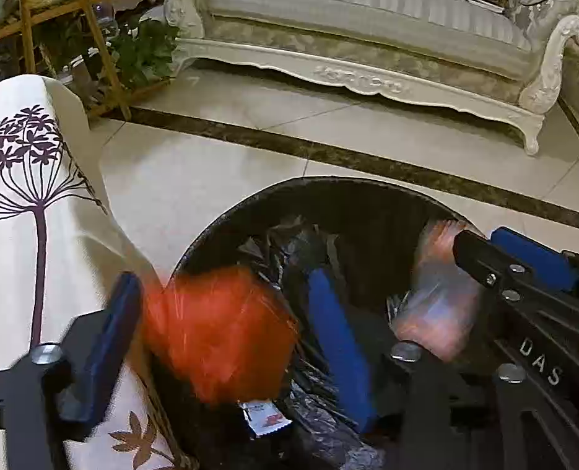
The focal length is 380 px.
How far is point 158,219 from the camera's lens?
0.990 m

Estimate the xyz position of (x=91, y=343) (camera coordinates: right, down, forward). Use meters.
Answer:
(-0.046, 0.028, 0.080)

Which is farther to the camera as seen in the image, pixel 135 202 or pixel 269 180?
pixel 269 180

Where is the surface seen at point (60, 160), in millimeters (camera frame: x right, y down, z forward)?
(-145, -45, 206)

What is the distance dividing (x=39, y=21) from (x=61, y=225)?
104.8 cm

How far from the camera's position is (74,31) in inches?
38.03

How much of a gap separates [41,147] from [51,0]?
98.9 centimetres

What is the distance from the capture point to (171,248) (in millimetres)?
937

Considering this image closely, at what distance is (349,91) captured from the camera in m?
1.515

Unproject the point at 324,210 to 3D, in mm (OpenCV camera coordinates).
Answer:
(31, -21, 334)

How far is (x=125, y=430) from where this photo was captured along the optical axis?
0.117 metres

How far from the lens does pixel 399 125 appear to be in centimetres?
140.2

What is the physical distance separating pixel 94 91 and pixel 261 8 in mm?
684

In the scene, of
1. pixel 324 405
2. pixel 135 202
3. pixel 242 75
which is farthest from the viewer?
pixel 242 75

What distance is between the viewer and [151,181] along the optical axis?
42.53 inches

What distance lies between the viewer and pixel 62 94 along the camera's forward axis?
0.304 m

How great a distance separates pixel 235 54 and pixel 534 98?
1.234m

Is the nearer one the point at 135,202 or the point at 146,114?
the point at 135,202

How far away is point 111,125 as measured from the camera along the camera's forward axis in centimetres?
123.7

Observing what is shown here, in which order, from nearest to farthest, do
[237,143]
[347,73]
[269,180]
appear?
[269,180]
[237,143]
[347,73]

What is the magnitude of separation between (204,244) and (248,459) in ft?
0.522

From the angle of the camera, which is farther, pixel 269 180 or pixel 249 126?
pixel 249 126

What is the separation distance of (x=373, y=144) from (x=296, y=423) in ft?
3.876
